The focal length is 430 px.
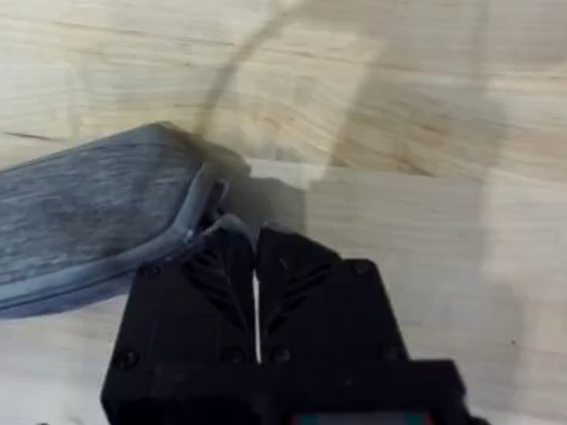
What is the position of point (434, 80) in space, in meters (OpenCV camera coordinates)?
(0.075, -0.066, 0.221)

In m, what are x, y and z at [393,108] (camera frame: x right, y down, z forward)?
(0.057, -0.054, 0.227)

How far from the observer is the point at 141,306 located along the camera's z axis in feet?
0.49

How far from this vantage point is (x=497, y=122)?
22.3 centimetres

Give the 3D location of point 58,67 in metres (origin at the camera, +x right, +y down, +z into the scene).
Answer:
(-0.129, -0.083, 0.239)

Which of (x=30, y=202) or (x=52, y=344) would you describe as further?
(x=52, y=344)

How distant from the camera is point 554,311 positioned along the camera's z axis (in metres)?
0.25

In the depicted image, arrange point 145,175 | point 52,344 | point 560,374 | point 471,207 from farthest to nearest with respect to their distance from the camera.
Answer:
1. point 52,344
2. point 560,374
3. point 471,207
4. point 145,175

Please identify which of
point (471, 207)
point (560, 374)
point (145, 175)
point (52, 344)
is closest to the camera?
point (145, 175)

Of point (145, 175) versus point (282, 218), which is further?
point (282, 218)

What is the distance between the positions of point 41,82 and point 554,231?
0.30m

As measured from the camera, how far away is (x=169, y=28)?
0.744 feet

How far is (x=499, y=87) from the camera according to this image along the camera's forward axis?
219mm

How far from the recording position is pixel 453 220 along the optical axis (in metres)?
0.24

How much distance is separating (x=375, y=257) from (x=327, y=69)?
0.353 feet

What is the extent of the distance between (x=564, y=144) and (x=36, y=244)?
0.27m

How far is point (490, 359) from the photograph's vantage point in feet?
0.86

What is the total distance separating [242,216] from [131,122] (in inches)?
3.32

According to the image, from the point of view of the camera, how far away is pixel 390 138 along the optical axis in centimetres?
23.1

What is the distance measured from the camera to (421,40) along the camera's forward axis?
21.6cm

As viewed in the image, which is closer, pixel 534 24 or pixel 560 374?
pixel 534 24

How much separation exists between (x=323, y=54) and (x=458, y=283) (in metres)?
0.15
